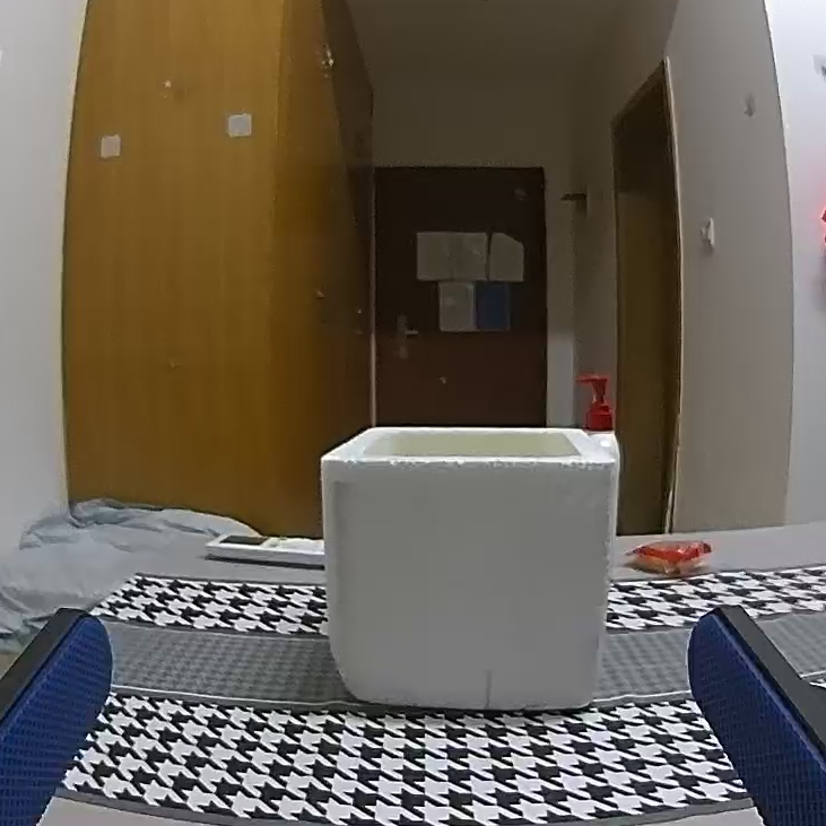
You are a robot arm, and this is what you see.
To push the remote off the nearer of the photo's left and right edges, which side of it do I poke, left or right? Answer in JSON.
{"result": "right"}
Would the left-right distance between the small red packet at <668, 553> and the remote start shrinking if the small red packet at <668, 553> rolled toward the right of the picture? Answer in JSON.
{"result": "no"}
